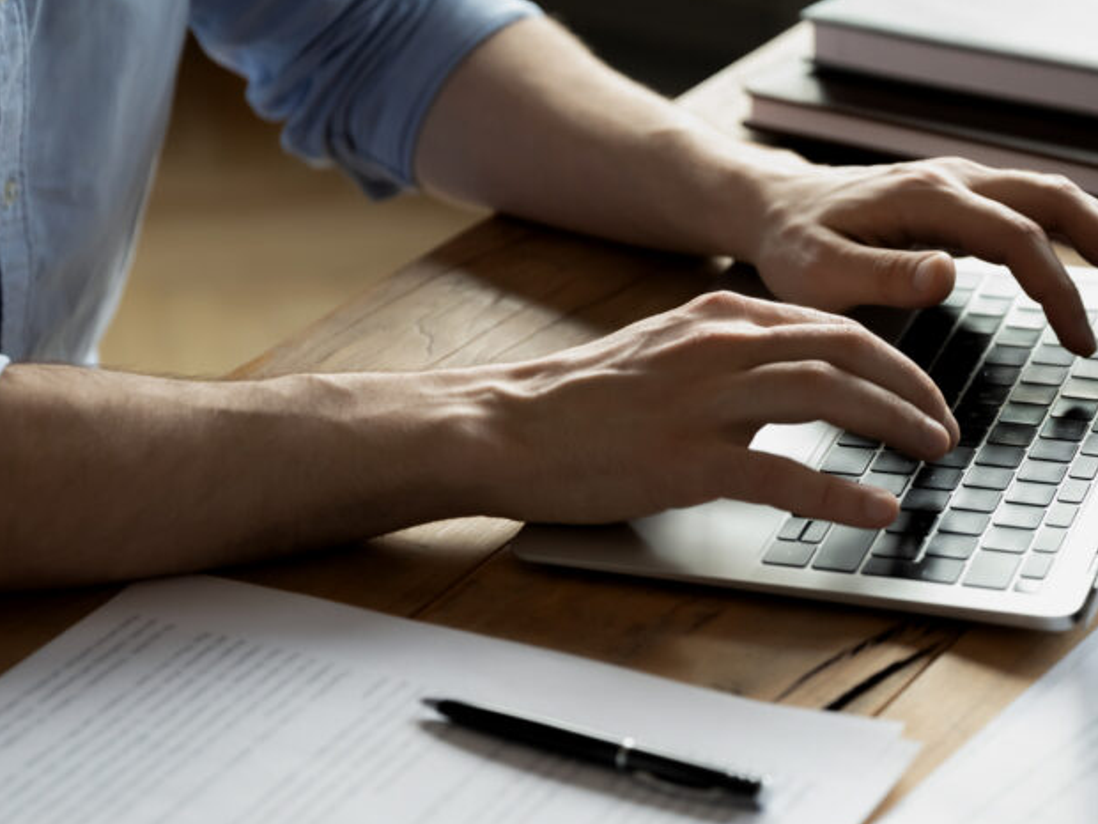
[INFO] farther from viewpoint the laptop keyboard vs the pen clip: The laptop keyboard
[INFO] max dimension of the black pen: 12.9 centimeters
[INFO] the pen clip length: 5.2 centimeters
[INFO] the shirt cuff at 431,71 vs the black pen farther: The shirt cuff
